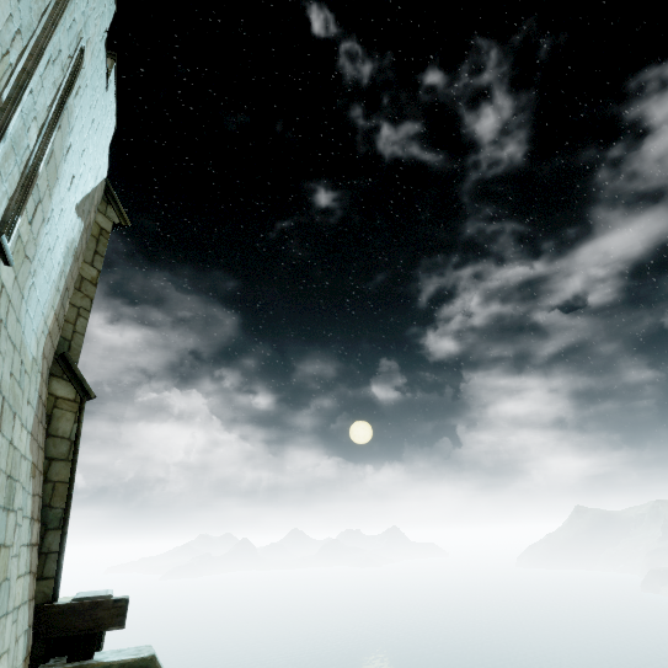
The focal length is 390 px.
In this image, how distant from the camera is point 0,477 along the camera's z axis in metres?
4.08

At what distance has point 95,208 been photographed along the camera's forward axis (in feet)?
27.9

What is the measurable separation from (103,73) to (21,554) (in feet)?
25.8

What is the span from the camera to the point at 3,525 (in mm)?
4181

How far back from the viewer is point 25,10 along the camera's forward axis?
3723mm

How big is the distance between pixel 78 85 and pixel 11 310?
3535mm

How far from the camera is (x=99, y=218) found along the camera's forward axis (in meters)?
8.78

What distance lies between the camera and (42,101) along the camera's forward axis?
450cm

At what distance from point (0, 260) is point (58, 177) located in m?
2.13

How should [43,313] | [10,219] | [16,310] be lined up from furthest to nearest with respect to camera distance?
[43,313] > [16,310] > [10,219]

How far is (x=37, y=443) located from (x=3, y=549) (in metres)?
2.14

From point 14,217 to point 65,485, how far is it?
480 centimetres

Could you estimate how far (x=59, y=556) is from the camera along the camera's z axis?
641cm

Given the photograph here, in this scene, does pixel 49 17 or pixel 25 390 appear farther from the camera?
pixel 25 390

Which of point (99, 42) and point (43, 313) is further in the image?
point (99, 42)

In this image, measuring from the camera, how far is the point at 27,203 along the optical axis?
4.59 metres

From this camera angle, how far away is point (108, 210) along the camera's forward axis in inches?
359

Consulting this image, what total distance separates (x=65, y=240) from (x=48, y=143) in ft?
6.72

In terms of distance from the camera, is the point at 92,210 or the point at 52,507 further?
the point at 92,210

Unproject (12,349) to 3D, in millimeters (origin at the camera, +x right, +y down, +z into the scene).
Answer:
(-3722, 199, 4525)

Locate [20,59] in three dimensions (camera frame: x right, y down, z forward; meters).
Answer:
(-2.94, -2.55, 3.75)

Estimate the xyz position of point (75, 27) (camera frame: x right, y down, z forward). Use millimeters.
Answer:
(-3344, -3920, 5185)

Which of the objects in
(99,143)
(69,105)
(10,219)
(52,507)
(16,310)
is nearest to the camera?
(10,219)
